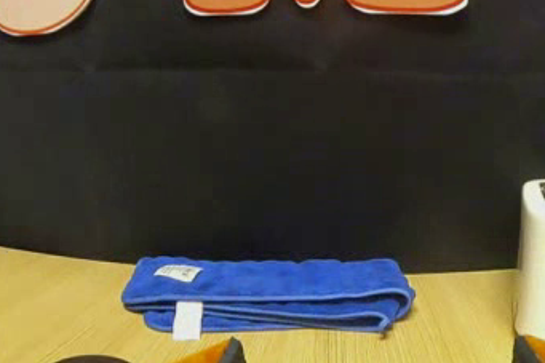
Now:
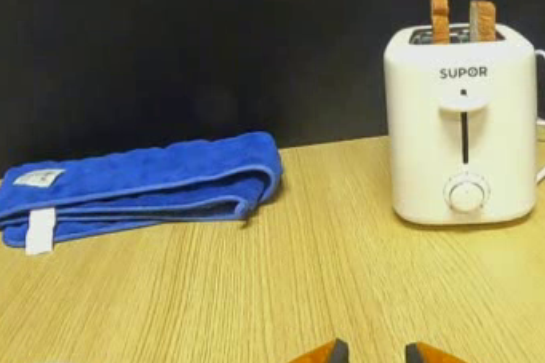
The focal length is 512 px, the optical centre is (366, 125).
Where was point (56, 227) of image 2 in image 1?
[203, 320]
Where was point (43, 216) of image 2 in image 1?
[190, 308]
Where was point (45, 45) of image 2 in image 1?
[200, 152]
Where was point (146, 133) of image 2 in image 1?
[282, 245]
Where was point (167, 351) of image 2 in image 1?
out of view
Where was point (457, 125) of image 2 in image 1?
out of view
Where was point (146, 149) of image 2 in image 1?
[280, 259]
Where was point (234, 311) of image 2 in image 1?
out of view
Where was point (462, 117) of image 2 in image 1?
out of view
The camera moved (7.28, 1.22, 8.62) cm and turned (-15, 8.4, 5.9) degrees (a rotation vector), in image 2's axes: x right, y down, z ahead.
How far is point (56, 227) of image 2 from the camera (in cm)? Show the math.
Same point in image 1: (203, 320)
Lens distortion: too large to triangulate
Estimated depth ~ 44.6 cm
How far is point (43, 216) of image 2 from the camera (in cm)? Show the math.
Same point in image 1: (190, 308)
Lens distortion: too large to triangulate
Estimated depth ~ 45.0 cm
